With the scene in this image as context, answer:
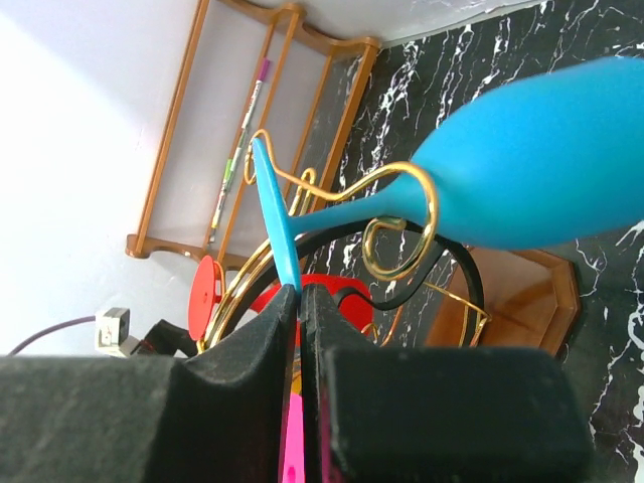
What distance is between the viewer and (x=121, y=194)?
0.752 m

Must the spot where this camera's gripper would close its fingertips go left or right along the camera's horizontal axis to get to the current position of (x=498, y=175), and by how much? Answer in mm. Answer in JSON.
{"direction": "right", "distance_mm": 84}

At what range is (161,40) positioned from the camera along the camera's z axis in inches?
27.91

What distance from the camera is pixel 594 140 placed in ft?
0.533

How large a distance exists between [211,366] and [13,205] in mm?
809

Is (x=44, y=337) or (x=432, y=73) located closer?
(x=432, y=73)

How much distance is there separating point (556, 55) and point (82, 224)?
785 millimetres

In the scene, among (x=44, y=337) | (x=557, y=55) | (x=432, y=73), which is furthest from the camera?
(x=44, y=337)

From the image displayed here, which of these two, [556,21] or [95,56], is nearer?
[556,21]

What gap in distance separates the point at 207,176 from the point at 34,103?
1.008 feet

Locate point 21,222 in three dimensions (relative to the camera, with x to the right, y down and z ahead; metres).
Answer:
(-0.535, -0.040, 0.695)

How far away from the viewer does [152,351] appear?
0.537 m

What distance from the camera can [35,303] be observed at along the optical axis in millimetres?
741

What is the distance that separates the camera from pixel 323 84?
82.4cm

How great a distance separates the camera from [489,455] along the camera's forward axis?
29 millimetres

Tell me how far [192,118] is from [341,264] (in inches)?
16.11

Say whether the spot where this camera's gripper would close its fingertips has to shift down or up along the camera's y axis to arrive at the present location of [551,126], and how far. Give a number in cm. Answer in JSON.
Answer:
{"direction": "up", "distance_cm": 6.7}

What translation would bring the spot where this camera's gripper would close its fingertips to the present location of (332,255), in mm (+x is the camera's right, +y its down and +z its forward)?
(25, 0, 543)

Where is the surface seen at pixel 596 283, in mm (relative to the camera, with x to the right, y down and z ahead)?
(230, 32, 329)

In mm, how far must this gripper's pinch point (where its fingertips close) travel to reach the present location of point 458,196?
85

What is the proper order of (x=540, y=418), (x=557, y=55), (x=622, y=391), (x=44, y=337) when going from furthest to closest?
(x=44, y=337) > (x=557, y=55) > (x=622, y=391) > (x=540, y=418)

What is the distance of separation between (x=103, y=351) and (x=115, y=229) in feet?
1.060

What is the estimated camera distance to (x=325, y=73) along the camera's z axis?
0.821 m

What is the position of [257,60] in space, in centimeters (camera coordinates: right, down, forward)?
(-13.1, -36.7, 78.3)

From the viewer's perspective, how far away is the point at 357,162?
67.6cm

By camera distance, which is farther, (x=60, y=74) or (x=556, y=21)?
(x=60, y=74)

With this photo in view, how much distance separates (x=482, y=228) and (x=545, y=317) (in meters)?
0.216
